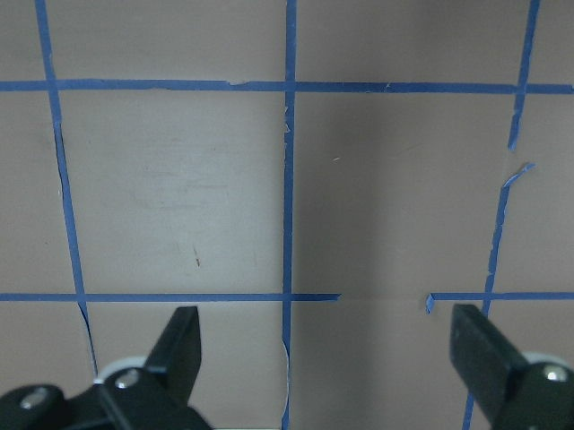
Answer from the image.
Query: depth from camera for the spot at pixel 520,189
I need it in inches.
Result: It's about 18.2 inches away.
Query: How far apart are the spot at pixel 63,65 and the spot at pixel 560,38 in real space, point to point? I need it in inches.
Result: Roughly 19.5 inches in a straight line.
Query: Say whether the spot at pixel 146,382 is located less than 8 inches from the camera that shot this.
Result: Yes.
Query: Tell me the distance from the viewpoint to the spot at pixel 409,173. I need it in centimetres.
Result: Its depth is about 45.4 centimetres.
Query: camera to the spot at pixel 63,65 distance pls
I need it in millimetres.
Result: I'd say 411 millimetres.
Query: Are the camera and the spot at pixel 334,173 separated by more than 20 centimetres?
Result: Yes.
